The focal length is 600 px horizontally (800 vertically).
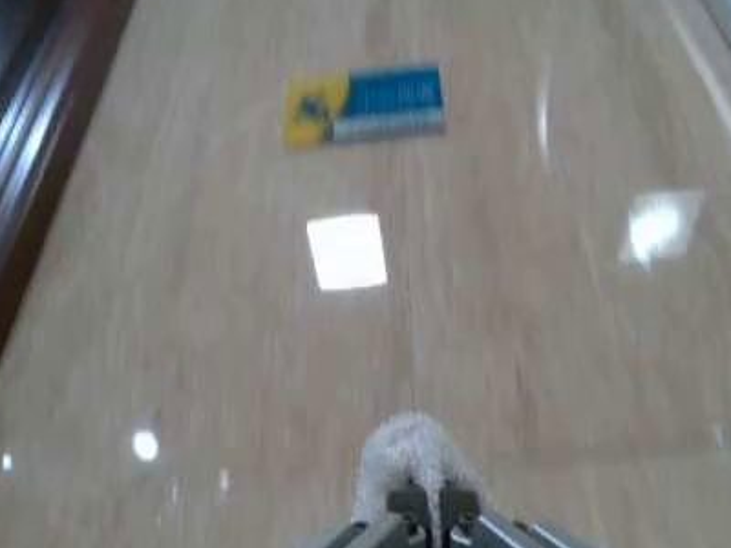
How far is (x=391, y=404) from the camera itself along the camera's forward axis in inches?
11.47

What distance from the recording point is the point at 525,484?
25.8 centimetres

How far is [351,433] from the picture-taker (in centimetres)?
28.6

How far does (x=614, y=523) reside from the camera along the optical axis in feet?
0.80

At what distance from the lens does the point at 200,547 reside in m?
0.27

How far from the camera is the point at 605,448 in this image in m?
0.26

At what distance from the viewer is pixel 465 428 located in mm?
277

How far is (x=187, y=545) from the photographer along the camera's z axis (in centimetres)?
26.6

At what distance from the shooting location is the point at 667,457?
10.06 inches
